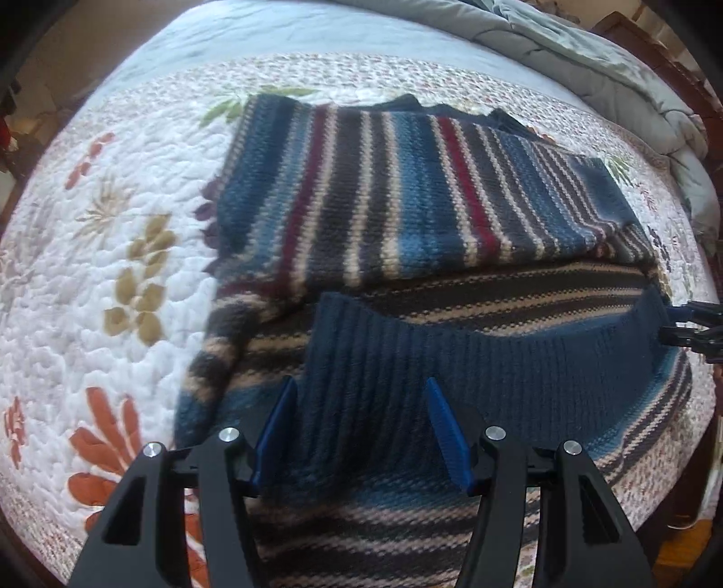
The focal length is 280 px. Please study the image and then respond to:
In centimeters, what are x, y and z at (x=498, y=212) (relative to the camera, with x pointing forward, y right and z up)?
(16.5, 9.4, 6.5)

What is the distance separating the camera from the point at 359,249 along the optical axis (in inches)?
5.62

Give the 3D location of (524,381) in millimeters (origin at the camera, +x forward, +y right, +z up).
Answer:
(129, 89, -40)

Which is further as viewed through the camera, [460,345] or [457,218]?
[457,218]

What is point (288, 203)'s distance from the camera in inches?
5.75

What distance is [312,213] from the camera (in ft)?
0.48

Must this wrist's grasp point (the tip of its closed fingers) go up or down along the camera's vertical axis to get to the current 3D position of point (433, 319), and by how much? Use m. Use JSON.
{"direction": "up", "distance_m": 0.028}

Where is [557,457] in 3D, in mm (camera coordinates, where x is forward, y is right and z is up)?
(61, 61, -46)

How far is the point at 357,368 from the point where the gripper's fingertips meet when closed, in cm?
1.3

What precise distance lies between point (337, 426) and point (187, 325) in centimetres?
10.5

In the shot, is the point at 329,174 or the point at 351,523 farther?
the point at 329,174

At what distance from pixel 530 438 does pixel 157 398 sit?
0.21 metres

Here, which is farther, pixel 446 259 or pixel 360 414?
pixel 446 259

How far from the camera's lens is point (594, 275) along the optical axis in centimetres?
17.4

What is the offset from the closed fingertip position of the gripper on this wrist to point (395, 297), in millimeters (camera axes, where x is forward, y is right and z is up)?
(19, 19, 40)

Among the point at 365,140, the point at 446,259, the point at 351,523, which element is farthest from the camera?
the point at 365,140

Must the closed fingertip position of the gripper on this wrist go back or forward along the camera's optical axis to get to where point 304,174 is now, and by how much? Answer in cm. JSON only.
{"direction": "forward", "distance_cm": 2.5}

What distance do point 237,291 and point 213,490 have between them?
0.10m

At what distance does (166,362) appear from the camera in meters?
0.13

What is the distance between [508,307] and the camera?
15.5 centimetres

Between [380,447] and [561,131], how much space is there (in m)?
0.51

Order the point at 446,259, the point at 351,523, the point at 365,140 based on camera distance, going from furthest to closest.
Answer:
the point at 365,140, the point at 446,259, the point at 351,523

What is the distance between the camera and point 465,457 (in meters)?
0.07

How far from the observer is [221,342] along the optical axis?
0.12m

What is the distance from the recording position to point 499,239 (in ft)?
0.50

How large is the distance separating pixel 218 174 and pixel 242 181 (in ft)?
0.20

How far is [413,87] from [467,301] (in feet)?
1.01
